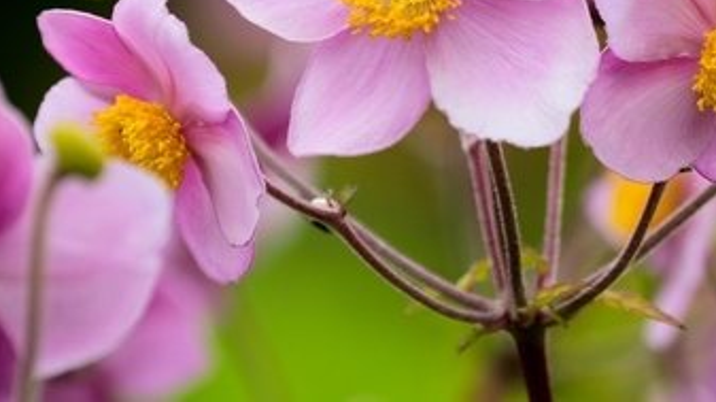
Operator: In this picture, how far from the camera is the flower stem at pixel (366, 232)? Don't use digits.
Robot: forty-two centimetres
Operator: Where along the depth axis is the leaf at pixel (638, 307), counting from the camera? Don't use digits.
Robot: forty-one centimetres
